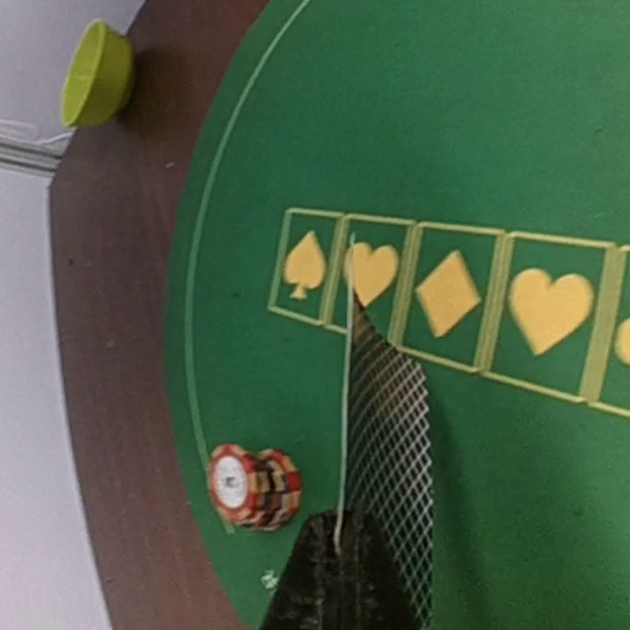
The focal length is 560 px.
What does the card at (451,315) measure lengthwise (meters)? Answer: 0.057m.
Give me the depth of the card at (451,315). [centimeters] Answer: 22.2cm.
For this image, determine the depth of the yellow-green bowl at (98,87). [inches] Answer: 18.9in.
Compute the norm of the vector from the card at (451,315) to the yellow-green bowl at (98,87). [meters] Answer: 0.412m.
